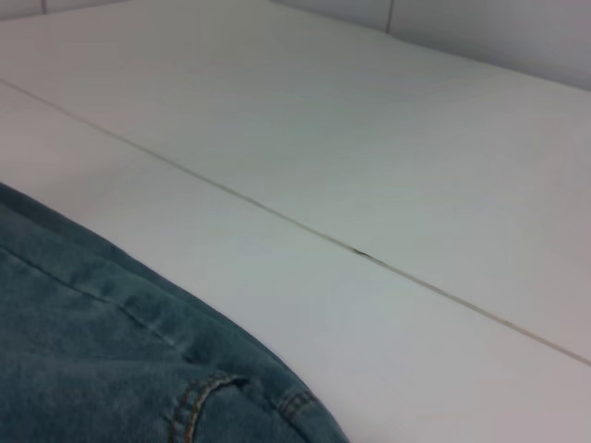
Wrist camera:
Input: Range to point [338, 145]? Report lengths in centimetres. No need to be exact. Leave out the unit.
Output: 58
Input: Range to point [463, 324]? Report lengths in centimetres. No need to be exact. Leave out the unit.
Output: 37
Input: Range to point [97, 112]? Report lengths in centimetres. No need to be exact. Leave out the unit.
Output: 60
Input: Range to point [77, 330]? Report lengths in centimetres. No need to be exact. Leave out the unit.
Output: 33
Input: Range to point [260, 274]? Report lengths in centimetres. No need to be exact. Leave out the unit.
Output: 39
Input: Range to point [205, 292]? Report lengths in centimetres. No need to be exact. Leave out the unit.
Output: 37
